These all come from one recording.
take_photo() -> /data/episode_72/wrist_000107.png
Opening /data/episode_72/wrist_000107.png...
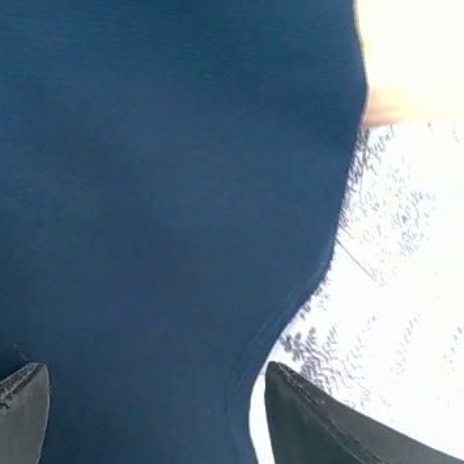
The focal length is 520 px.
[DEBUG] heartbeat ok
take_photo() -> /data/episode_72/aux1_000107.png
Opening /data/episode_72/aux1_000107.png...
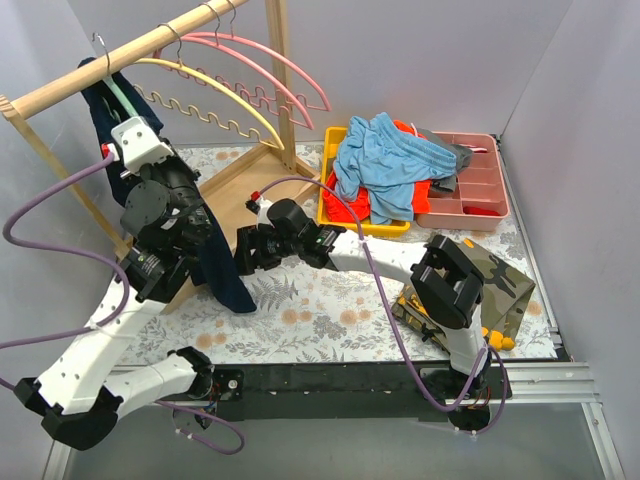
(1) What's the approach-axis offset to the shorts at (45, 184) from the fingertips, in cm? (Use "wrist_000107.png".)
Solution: 4.5 centimetres ahead.
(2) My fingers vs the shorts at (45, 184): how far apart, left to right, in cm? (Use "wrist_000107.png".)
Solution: Roughly 3.4 centimetres to the left.
